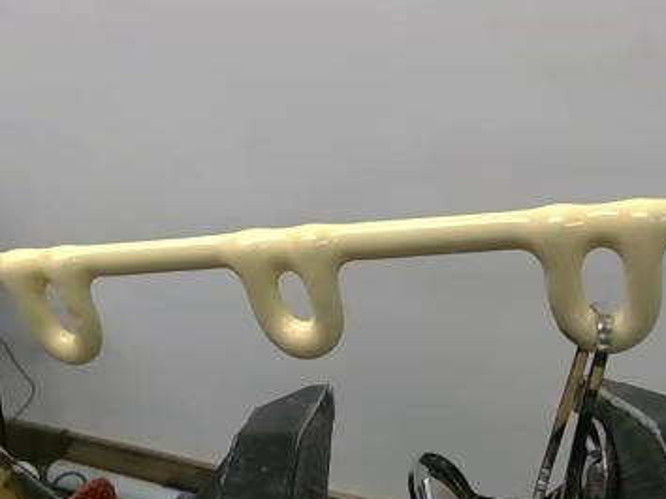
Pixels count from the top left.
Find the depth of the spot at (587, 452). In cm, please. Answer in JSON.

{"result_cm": 9}

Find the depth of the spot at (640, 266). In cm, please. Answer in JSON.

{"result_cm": 10}

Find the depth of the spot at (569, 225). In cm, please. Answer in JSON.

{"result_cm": 10}

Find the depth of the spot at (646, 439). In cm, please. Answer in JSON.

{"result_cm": 8}

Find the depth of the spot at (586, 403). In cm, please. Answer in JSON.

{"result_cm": 9}

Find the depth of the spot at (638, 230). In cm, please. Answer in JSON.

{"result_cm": 9}

